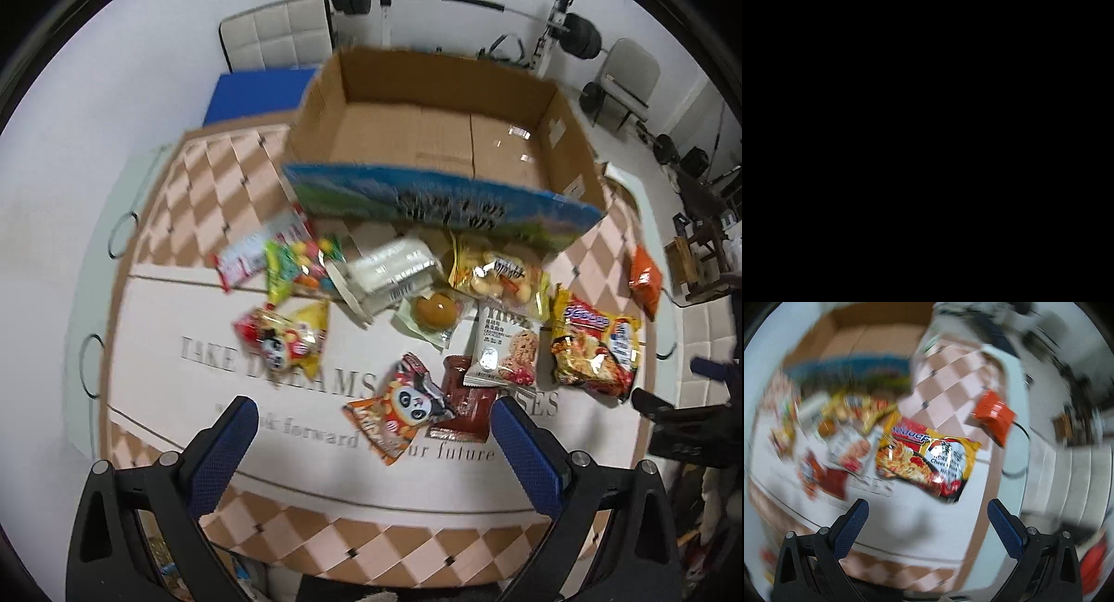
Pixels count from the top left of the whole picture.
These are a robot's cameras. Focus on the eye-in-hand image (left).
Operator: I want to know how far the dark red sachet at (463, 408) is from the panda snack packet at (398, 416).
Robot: About 7.2 centimeters
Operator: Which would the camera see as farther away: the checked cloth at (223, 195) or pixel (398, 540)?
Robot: The checked cloth at (223, 195)
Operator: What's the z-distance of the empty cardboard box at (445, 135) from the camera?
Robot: About 34.9 centimeters
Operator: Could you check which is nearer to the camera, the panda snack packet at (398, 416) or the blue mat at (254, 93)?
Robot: The panda snack packet
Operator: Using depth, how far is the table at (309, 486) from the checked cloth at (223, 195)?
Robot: About 41.1 centimeters
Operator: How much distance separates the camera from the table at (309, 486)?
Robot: About 27.0 centimeters
